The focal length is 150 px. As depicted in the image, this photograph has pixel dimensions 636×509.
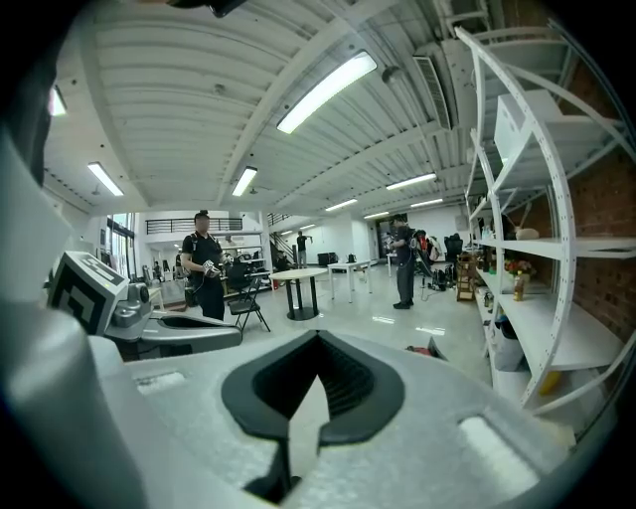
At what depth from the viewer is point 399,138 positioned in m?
1.90

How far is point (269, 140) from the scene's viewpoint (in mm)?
1938

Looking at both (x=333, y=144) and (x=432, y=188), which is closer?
(x=333, y=144)

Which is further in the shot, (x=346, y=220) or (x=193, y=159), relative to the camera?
(x=346, y=220)

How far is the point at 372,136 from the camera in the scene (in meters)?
2.04

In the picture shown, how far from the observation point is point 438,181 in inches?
111.86

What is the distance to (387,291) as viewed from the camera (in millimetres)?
3141

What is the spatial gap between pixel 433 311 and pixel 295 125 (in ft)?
10.02

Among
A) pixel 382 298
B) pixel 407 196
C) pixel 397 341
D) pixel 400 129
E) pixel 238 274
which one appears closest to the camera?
pixel 397 341

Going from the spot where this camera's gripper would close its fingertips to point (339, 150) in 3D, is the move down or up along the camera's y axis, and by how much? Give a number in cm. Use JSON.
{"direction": "up", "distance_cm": 197.6}

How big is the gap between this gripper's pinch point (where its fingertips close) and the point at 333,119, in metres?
2.53

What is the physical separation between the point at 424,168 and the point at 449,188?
2146 millimetres

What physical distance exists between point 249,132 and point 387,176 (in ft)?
10.97

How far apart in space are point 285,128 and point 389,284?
385.4cm

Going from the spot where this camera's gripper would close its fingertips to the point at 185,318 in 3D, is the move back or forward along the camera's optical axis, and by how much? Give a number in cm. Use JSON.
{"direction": "forward", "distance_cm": 2.0}

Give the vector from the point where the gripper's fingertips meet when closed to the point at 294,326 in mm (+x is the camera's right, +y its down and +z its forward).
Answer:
(-363, 978, 1947)

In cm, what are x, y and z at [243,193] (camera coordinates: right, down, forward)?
(-200.7, -165.1, 354.8)

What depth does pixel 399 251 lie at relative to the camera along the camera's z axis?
2.21 m

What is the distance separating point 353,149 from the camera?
2.38 m

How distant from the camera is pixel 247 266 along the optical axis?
3.99 metres

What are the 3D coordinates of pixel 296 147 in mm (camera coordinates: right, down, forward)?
(-398, -1842, 2215)

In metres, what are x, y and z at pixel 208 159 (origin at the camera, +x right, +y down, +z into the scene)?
(-1.942, -1.675, 1.983)

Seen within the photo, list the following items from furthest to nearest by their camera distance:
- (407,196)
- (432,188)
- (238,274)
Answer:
1. (407,196)
2. (432,188)
3. (238,274)

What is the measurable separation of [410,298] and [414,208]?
4.21 metres

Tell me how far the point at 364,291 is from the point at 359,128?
126.62 inches

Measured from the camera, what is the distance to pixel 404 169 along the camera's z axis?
309.9cm
